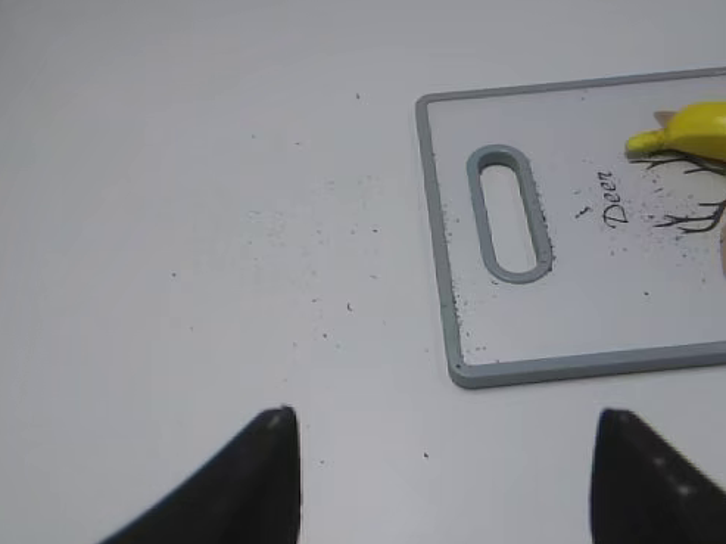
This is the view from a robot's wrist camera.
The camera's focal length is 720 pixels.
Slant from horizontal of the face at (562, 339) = 2°
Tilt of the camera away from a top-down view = 37°
